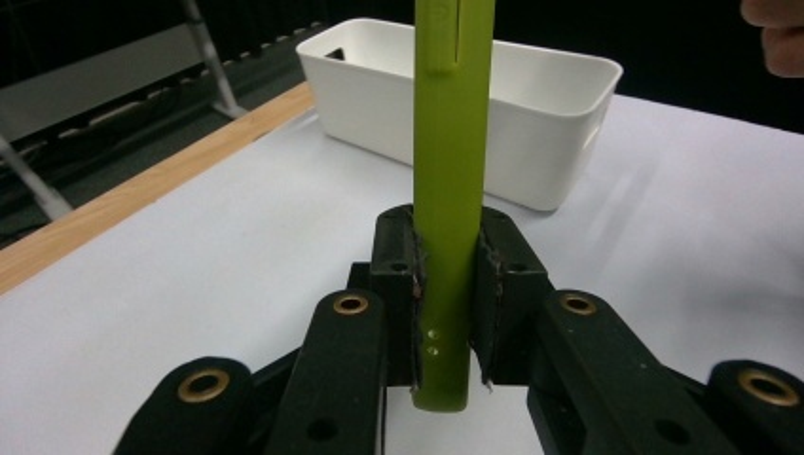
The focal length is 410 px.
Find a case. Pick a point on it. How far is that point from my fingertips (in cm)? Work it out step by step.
Where the fingertips would meet: pixel (437, 255), depth: about 11.4 cm
Case: pixel (448, 190), depth: about 8.5 cm
Ahead = object depth - fingertip depth = 8.5 - 11.4 = -2.9 cm
Right of the fingertips: about 0.0 cm
Down from the fingertips: about -1.5 cm
Straight-line distance = sqrt(ahead^2 + right^2 + down^2) = sqrt((-2.9)^2 + 0.0^2 + (-1.5)^2) = 3.3 cm
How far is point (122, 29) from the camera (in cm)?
160.1
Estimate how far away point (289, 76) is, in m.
2.09
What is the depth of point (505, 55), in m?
0.36
